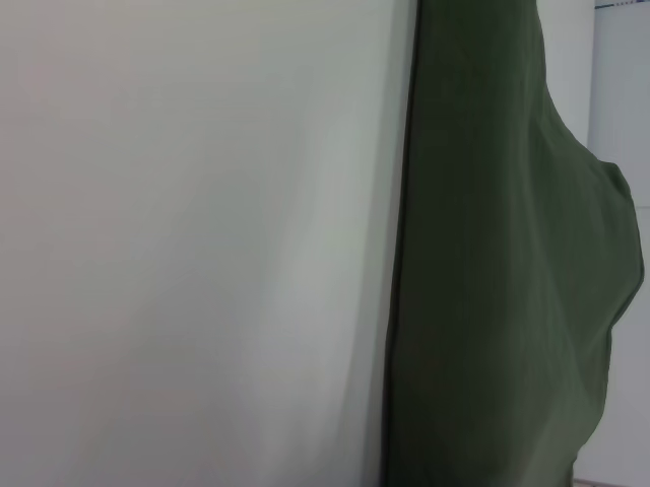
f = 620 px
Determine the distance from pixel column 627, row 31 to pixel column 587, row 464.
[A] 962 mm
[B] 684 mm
[B]
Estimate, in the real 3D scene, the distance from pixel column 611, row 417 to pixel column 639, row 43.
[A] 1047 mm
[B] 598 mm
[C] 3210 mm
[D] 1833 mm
[B]
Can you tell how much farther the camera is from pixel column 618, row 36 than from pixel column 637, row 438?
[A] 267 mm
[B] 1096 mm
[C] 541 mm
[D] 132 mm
[A]
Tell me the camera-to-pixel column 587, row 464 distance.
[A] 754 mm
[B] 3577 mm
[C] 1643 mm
[A]
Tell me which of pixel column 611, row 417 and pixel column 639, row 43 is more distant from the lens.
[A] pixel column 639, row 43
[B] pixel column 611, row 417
[A]
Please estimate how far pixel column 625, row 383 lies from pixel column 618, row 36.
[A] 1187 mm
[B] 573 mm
[B]
